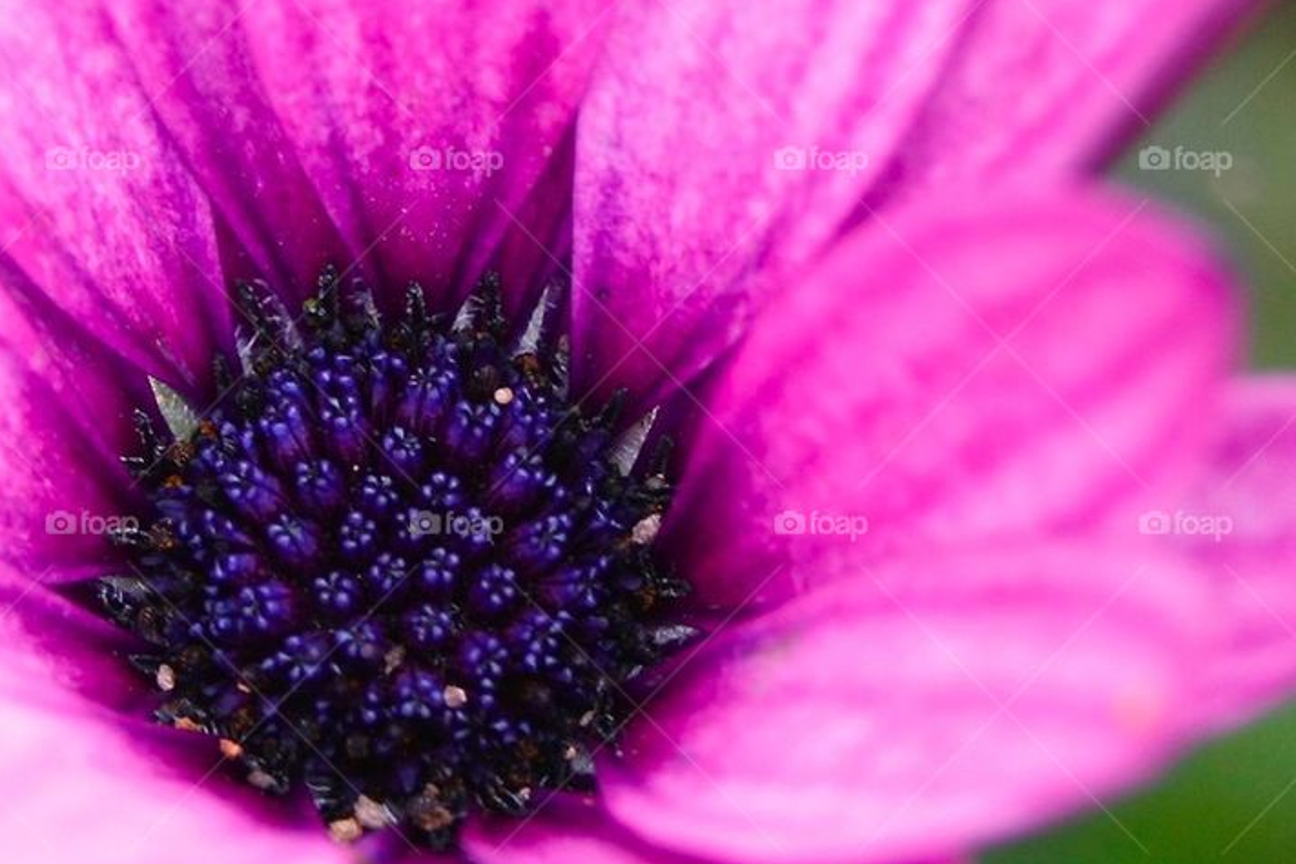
1. Estimate how far the pink petal at pixel x=917, y=706 lies from the dark purple floret at pixel x=398, y=567 in the physical scene. (in mm)
21 millimetres
2. Estimate how far the spot at pixel x=527, y=713 lies from the spot at pixel x=358, y=352 in the physical scene. (in mm)
13 millimetres
3. Estimate how far the spot at pixel x=1262, y=192 lies from the spot at pixel x=883, y=411 in the physical scene. (in mm)
37 millimetres
4. How much distance separates the camera from the pink petal at pixel x=917, y=706, in mm?
62 millimetres
